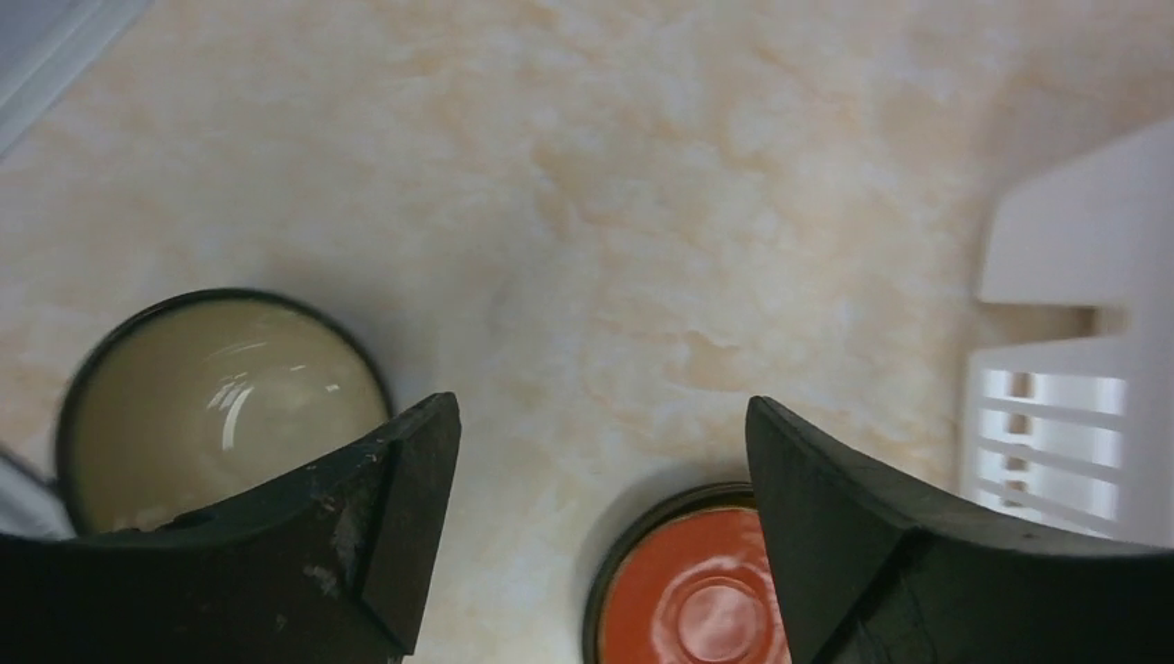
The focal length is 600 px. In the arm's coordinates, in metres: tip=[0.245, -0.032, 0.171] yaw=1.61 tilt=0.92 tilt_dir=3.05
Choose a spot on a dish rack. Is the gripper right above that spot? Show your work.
Dish rack: pixel (1069, 400)
Going straight down, the gripper lands at: (543, 381)
Error right in the picture ≈ 0.211 m
Error up in the picture ≈ -0.004 m
Picture right, in the arm's axes = (cos(yaw), sin(yaw)) = (cos(1.61), sin(1.61)) = (-0.039, 0.999)
Picture up, in the arm's axes = (-sin(yaw), cos(yaw)) = (-0.999, -0.039)
Move = error right × picture right + error up × picture up = 0.211 × (-0.039, 0.999) + (-0.004) × (-0.999, -0.039) = (-0.004, 0.211) m
Goal = tip + move = (0.245, -0.032) + (-0.004, 0.211) = (0.241, 0.179) m
Distance to move = √((-0.004)² + 0.211²) = 0.211 m
Lined up (within 0.02 m)? 0.211 ≥ 0.02, so no
